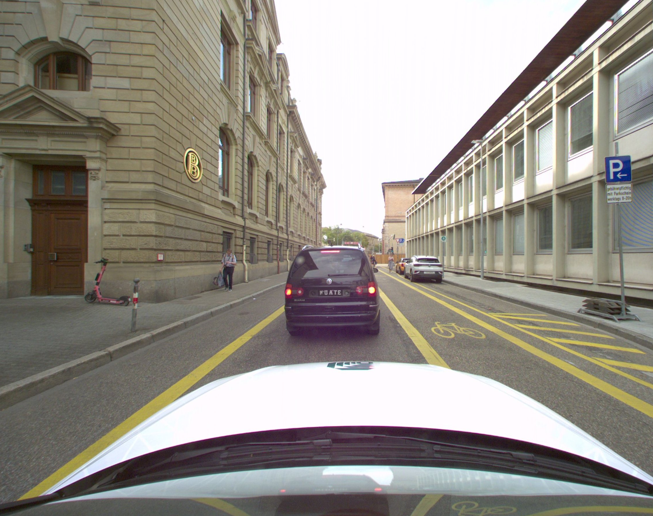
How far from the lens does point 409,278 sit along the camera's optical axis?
62.6 feet

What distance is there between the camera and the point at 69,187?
9.22 m

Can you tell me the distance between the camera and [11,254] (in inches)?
344

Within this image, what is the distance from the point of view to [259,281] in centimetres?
1652

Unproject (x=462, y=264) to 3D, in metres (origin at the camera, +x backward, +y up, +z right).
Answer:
(-21.74, -0.50, 10.92)

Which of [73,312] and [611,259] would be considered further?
[611,259]

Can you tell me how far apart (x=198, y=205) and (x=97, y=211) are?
3.04 m

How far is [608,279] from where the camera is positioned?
8.81m

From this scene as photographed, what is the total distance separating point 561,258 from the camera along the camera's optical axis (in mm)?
10792

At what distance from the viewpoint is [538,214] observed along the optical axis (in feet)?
40.9

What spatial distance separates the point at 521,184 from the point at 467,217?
676 centimetres

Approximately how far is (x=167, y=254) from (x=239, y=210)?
252 inches

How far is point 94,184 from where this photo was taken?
8546mm

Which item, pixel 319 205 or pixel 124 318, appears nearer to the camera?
pixel 124 318

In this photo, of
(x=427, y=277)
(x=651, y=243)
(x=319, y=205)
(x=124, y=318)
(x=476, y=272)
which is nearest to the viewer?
(x=124, y=318)

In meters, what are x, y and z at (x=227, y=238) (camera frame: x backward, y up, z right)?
(-14.27, 0.95, -4.85)

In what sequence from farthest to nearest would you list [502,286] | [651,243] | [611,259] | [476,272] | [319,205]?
[319,205] > [476,272] > [502,286] > [611,259] > [651,243]

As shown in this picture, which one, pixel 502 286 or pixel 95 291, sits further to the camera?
pixel 502 286

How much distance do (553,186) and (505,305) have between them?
625 cm

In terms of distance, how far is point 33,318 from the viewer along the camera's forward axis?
254 inches

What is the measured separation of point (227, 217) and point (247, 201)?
445 centimetres

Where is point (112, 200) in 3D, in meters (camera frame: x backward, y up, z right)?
(-8.61, 1.65, -6.16)

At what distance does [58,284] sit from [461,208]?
2335 centimetres
